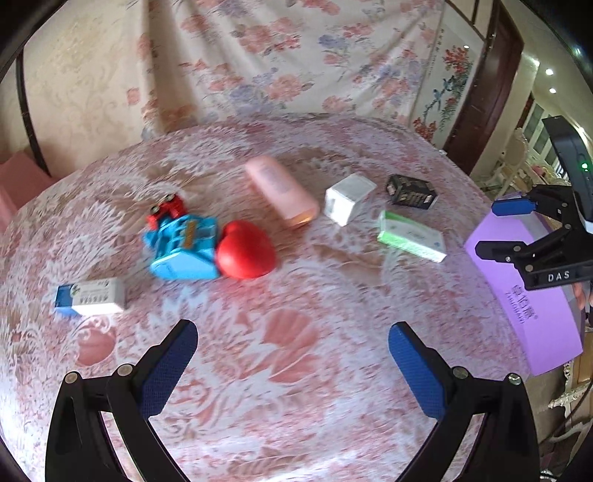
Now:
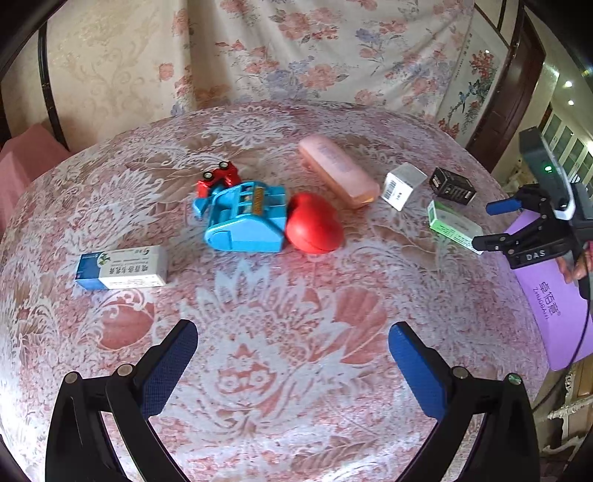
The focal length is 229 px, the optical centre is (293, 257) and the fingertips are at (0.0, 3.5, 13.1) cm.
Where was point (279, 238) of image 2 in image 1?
[211, 267]
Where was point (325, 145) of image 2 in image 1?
[268, 166]
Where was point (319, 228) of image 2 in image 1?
[246, 256]
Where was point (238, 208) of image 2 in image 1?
[174, 243]
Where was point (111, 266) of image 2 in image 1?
[80, 296]
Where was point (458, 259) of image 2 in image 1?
[411, 271]
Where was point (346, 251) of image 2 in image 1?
[280, 274]
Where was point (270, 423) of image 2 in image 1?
[207, 431]
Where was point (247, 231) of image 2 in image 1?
[183, 263]
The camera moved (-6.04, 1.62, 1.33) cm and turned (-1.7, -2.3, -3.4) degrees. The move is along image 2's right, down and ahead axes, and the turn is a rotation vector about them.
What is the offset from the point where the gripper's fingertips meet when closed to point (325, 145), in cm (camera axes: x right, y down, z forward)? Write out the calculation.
Same point in image 1: (268, 166)
Lens distortion: too large to triangulate
Estimated depth ≈ 28.9 cm
Right of the camera ≈ 4.5 cm
Down from the camera ≈ -15.5 cm
From the fingertips = (right, down, depth) − fingertips = (4.5, -15.5, 28.9) − (0.0, 3.5, 13.1) = (4.5, -19.0, 15.8) cm
If I closed now, would that point be between the fingertips? no
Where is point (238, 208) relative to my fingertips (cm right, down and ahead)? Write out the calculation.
Same point in image 1: (174, 243)
Lens distortion: too large to triangulate
Estimated depth ≈ 19.5 cm
Right of the camera ≈ -4.8 cm
Down from the camera ≈ -4.3 cm
From the fingertips = (right, down, depth) − fingertips = (-4.8, -4.3, 19.5) − (0.0, 3.5, 13.1) = (-4.8, -7.8, 6.4) cm
If I closed now, would that point be between the fingertips? no
